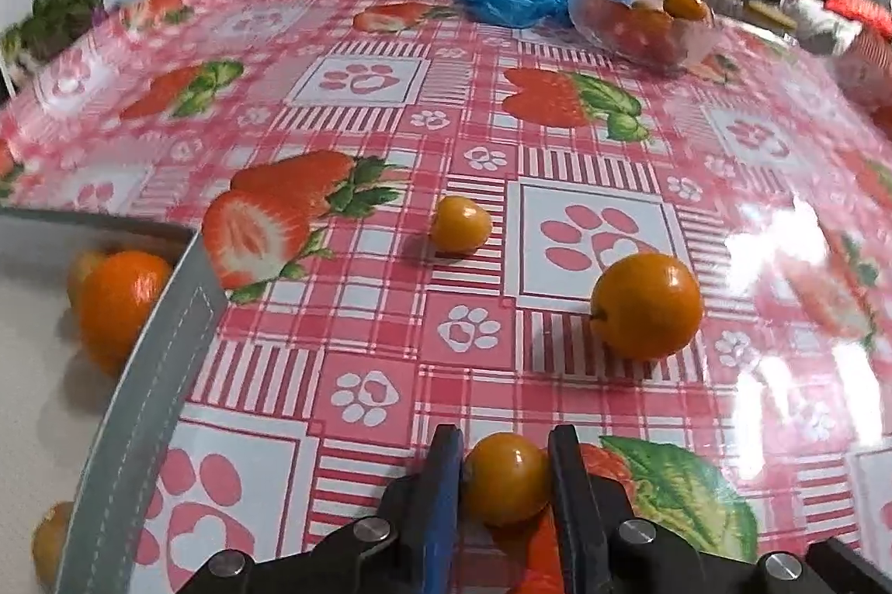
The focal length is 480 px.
- in the image, relative to the tan round fruit at (508, 478), is the small orange fruit at (646, 302) left or right?
= right
- Hey, can you tell me if the small orange fruit at (646, 302) is wider than 5.7cm? Reply YES or NO.
= NO
- In the wrist camera image, which vertical direction is the small orange fruit at (646, 302) from the tan round fruit at (508, 478)? Reply with down or up.
= up
